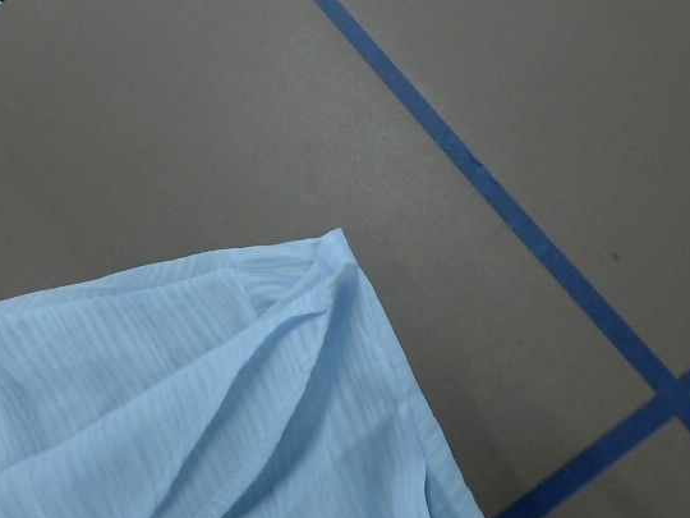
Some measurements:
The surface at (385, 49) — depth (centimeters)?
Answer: 30.5 centimeters
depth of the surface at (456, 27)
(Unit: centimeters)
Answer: 30.0 centimeters
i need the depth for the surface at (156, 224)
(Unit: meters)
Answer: 0.299 meters
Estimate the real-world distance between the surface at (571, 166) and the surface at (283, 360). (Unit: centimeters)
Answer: 15.6 centimeters
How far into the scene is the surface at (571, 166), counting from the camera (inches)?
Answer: 10.4 inches
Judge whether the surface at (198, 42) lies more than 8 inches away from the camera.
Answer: yes
